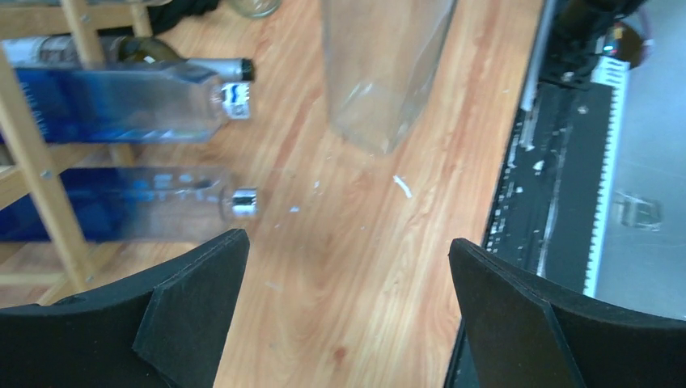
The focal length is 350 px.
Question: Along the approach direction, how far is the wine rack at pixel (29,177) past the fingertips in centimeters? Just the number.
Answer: 9.4

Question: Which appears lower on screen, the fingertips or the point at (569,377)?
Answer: the point at (569,377)

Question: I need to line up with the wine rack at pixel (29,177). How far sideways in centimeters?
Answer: left: 24.5

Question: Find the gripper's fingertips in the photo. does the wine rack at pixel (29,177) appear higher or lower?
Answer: higher

